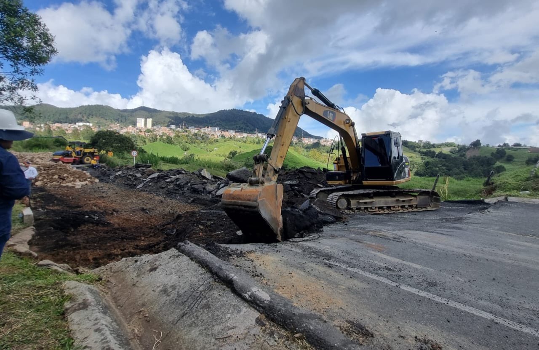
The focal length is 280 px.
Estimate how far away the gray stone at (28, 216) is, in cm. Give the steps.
Edge pixels: (27, 207), (29, 226)
Physical size: about 40.5 cm
Size in pixels = sqrt((29 - 27)^2 + (226 - 207)^2) = 19 px
Distance from the camera = focal length * physical size / size in pixels = 280 * 40.5 / 19 = 596.8 cm
